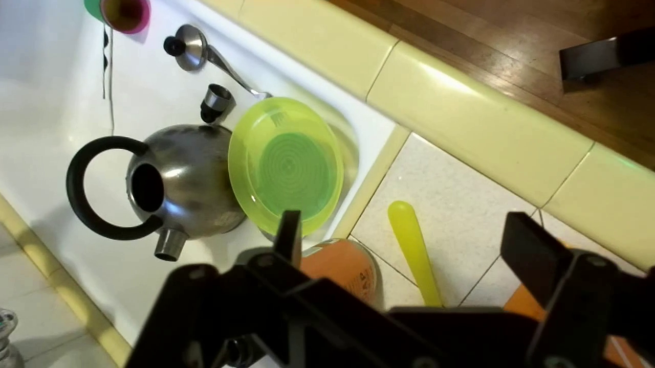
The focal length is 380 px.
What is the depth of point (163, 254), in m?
0.54
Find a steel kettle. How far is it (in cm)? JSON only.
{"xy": [192, 179], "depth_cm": 54.6}
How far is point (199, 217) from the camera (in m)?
0.56
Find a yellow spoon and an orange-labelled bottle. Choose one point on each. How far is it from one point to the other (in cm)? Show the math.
Yellow spoon: at (411, 245), depth ≈ 30.9 cm
Orange-labelled bottle: at (343, 270), depth ≈ 30.5 cm
Offset in the image plane ≈ 6.0 cm
Depth offset = 30.9 - 30.5 = 0.4 cm
Straight-line distance = √(offset in the image plane² + depth offset²) = √(6.0² + 0.4²) = 6.0 cm
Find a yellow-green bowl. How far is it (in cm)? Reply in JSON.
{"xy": [286, 163], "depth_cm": 51.5}
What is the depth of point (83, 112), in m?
0.80
